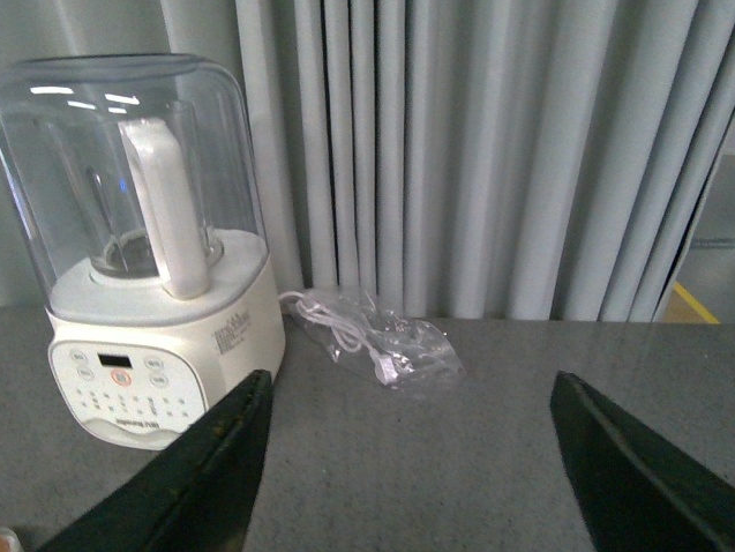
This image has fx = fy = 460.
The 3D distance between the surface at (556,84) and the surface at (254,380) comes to 560 millimeters.
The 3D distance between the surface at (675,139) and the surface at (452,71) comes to 267 millimeters.
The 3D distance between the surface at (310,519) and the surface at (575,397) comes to 387 millimeters.
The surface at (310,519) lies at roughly 411 millimeters from the camera.
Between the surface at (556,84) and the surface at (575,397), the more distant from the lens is the surface at (556,84).
